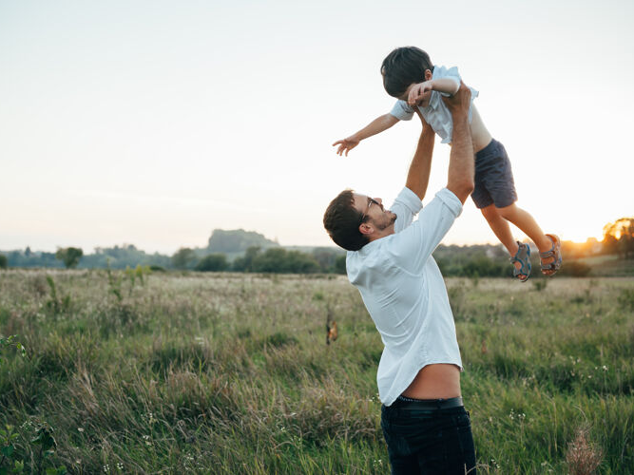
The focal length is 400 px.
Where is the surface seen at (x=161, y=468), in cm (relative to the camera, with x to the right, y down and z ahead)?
(-118, 176, 306)

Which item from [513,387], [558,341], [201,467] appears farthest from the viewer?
[558,341]

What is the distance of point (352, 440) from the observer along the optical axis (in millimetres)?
3382

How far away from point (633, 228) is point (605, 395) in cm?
7226

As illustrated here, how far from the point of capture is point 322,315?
8937 millimetres

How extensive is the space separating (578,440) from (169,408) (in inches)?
132

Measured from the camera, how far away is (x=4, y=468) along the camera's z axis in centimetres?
216

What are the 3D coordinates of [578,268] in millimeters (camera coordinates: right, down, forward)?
(33455, 3959, 51158)

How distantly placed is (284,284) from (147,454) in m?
17.6

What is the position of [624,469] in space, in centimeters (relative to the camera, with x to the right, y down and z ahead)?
(221, 167, 287)

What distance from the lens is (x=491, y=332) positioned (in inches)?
279

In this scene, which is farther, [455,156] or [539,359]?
[539,359]

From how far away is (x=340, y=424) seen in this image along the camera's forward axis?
3.48m

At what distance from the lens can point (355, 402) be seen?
3720 millimetres

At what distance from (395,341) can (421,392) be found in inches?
11.0

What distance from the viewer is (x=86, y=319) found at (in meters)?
7.31

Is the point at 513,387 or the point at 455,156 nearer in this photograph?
the point at 455,156

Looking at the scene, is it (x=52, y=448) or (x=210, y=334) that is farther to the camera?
(x=210, y=334)

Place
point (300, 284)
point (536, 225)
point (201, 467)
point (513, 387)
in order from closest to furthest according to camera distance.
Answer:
1. point (201, 467)
2. point (536, 225)
3. point (513, 387)
4. point (300, 284)

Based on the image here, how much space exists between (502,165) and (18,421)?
4905mm

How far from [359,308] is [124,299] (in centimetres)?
577

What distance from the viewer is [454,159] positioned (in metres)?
2.02

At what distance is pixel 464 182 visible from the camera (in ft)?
6.47
